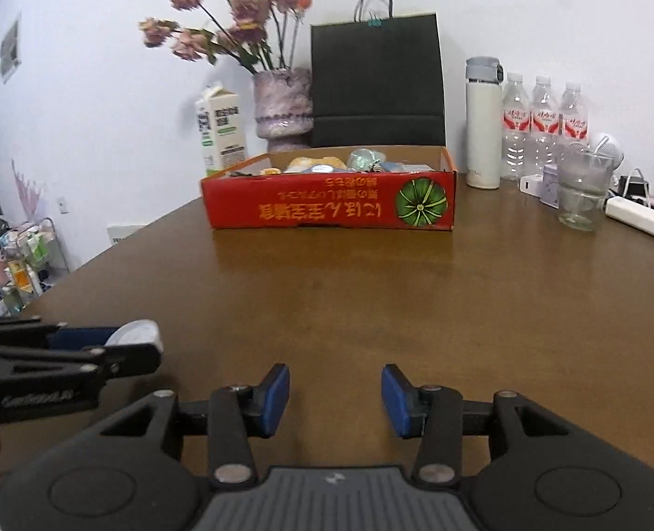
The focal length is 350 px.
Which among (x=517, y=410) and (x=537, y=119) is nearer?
(x=517, y=410)

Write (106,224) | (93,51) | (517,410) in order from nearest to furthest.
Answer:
(517,410)
(93,51)
(106,224)

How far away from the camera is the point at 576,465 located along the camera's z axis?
46 mm

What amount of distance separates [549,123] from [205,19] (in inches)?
33.37

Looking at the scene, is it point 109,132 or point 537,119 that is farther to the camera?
point 109,132

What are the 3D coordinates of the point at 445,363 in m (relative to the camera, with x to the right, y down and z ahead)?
(0.073, 0.060, 0.199)

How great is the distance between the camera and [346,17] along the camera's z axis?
1.991 feet

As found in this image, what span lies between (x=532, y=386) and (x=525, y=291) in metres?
0.113

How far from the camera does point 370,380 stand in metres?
0.194

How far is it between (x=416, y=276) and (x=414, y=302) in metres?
0.042

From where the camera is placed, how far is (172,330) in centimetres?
25.7

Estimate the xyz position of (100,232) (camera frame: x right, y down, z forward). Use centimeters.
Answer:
(-95.2, -15.3, 123.1)

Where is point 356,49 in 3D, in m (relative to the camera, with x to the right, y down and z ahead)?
(0.051, -0.406, 0.555)

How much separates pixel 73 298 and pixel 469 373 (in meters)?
0.414

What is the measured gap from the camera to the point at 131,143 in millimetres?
970

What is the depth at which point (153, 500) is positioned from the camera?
4.2cm

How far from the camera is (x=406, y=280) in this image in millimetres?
292

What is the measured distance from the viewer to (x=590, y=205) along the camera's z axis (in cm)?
34.8

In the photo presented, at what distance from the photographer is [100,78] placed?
889 millimetres

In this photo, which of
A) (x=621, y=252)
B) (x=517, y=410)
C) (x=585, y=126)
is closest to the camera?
(x=517, y=410)

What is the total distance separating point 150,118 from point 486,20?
3.077 ft

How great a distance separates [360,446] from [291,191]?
1.029 ft

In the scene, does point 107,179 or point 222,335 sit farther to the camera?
point 107,179
